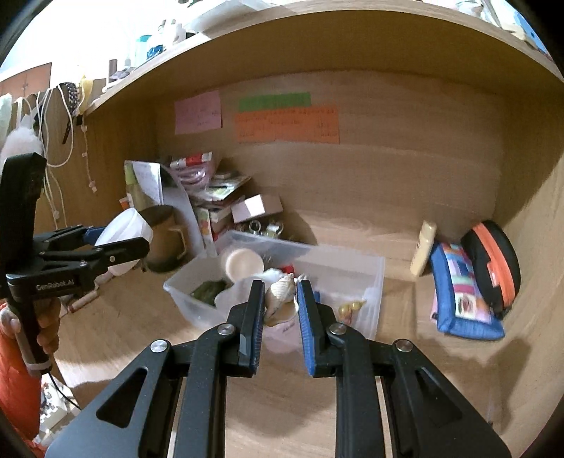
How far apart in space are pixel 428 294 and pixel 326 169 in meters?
0.29

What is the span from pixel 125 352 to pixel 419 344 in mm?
414

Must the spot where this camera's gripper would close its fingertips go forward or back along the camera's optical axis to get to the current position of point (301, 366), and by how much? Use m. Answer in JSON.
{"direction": "forward", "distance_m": 0.095}

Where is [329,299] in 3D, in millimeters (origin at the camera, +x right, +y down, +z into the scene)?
(77, 99, 317)

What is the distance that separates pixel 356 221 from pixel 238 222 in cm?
22.5

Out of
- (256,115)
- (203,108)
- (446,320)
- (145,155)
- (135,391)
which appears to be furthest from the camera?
(145,155)

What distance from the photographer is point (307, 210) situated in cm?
42.4

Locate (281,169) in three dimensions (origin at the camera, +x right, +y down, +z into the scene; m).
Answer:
(0.005, -0.124, 0.406)

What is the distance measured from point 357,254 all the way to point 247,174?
276 mm

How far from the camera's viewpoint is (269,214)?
396mm

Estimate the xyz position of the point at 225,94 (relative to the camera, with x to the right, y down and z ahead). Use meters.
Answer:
(-0.107, -0.283, 0.367)

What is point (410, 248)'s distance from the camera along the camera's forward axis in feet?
1.20

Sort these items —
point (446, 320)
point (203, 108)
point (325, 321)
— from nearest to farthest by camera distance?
point (325, 321) → point (446, 320) → point (203, 108)

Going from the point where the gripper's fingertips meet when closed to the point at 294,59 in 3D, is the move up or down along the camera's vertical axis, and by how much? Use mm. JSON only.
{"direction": "up", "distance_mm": 272}

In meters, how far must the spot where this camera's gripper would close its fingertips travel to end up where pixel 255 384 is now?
0.16

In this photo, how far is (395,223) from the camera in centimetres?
36.1

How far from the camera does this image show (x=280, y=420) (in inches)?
6.49

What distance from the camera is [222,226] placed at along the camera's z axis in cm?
41.0

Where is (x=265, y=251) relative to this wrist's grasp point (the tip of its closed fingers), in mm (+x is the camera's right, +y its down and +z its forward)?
(-23, -9, 230)

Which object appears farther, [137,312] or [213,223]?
[213,223]

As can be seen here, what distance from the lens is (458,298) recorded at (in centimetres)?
20.3

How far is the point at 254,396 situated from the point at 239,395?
1.7cm

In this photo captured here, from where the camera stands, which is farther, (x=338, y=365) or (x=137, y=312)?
(x=137, y=312)

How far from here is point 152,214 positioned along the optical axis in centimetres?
36.9

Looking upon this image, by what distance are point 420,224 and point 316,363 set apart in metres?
0.38

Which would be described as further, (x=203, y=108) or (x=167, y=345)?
(x=203, y=108)

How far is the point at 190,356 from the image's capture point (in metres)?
0.07
